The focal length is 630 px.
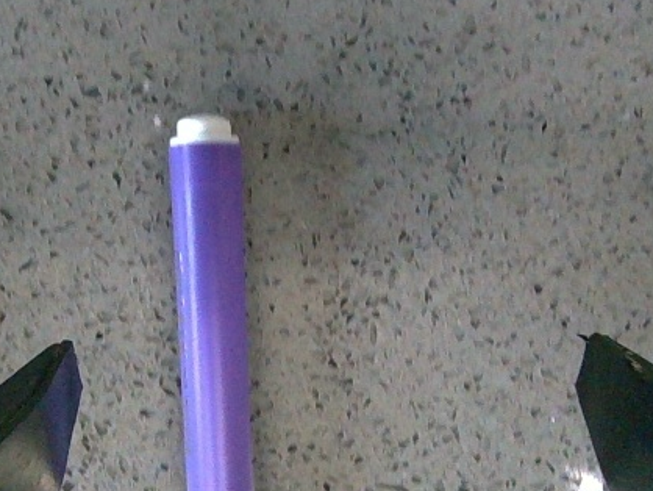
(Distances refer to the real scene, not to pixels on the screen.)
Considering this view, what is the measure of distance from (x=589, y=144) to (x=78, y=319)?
12.7cm

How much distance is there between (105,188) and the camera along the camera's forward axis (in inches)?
5.55

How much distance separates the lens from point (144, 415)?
0.481 feet

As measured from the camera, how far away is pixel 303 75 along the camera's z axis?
144mm

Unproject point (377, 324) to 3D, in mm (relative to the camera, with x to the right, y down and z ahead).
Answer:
(12, 19, 151)

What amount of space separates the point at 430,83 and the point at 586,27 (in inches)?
1.53

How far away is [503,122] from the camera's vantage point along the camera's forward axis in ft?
0.49

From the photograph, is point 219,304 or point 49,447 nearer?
point 49,447

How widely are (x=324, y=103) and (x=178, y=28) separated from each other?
0.04 m

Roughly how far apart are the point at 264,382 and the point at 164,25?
87mm

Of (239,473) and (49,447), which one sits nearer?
(49,447)

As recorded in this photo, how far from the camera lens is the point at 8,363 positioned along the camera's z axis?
0.465 feet

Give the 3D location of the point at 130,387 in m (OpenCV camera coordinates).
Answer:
(-0.047, 0.034, 0.146)

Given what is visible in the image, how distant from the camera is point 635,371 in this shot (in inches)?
3.72

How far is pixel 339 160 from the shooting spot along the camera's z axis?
0.480 feet

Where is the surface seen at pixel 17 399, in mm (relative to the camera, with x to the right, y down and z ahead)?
(-41, 20, 79)

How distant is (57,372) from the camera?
3.36 inches

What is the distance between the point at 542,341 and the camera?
15.5 centimetres

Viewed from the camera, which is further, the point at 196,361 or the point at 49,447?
the point at 196,361

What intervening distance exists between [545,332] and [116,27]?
4.88 inches

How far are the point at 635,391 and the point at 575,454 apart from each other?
0.247ft
